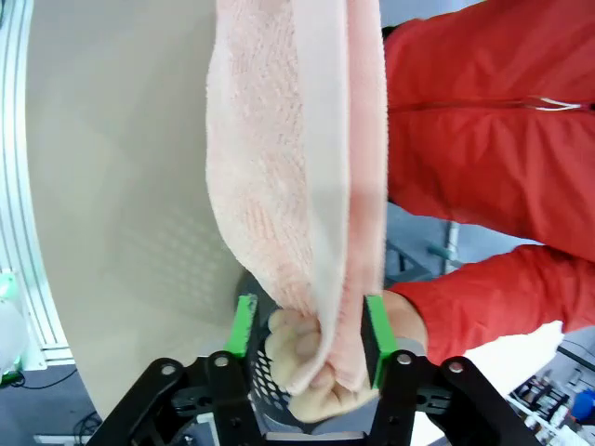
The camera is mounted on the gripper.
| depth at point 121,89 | 16.6 in |
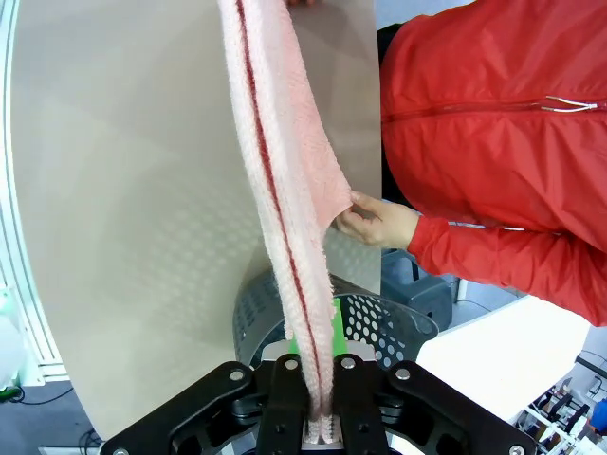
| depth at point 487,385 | 35.5 in |
